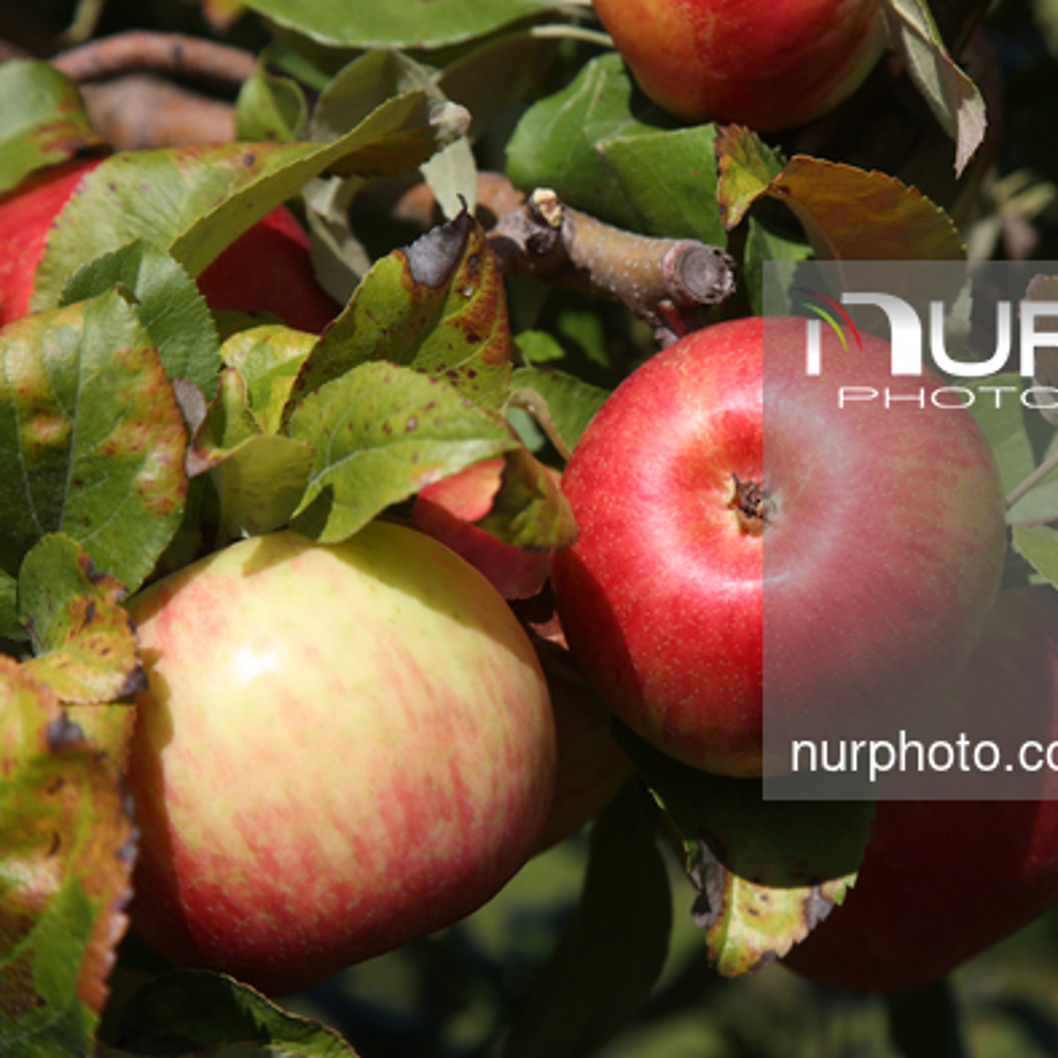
how about the green leaf at pixel (226, 189), is it farther than 20cm from the camera
=> Yep
how far away is the green leaf at pixel (226, 189) from the apple in background at pixel (331, 753)
Give it in cm.
=> 12.2cm
I'd like the distance from the camera to the apple in background at pixel (331, 753). Give it in cm.
=> 24.9cm
Not the pixel distance, the real one: how far is pixel (181, 452) from pixel (1032, 761), in cm?
=> 17.2cm
Please determine whether pixel (1032, 761) is closer to the camera than pixel (772, 417).
=> Nope
Less than 20cm between the lens and pixel (355, 680)?
=> Nope
What's the range from the camera to pixel (181, 452), in cm?
=> 25.7cm
